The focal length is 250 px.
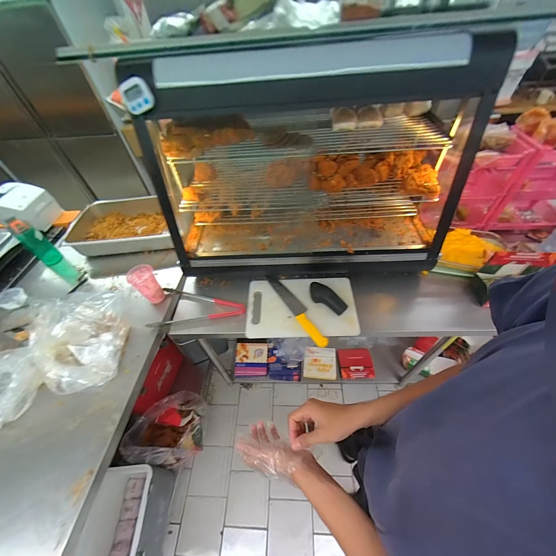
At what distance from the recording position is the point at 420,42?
566mm

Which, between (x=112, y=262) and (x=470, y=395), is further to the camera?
(x=112, y=262)

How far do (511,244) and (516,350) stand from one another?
1.057 meters

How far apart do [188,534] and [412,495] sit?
1445mm

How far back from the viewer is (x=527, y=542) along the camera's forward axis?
155 millimetres

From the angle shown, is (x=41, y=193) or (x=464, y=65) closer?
(x=464, y=65)

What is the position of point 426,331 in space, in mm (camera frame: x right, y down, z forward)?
(481, 174, 805)

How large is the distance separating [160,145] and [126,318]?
610 millimetres

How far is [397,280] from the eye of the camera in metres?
0.926

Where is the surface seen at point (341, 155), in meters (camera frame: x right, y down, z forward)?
(0.214, -0.411, 0.832)

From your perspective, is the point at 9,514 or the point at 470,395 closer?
the point at 470,395

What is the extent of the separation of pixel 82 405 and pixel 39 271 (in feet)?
2.426

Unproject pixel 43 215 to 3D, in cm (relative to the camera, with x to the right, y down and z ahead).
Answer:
(-127.2, -33.8, 134.2)

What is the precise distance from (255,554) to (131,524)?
0.558m

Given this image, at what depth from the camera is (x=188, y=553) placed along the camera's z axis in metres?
1.133

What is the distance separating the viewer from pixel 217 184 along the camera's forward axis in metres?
0.907

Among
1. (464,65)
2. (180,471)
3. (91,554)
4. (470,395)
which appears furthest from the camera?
(180,471)

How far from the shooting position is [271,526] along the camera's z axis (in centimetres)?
117.0

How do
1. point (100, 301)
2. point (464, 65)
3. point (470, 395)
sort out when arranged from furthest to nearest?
point (100, 301) → point (464, 65) → point (470, 395)

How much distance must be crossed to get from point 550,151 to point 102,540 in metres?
2.111

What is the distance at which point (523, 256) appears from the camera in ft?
2.573

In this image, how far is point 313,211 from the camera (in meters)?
0.905

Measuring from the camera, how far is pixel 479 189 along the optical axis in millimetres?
1002
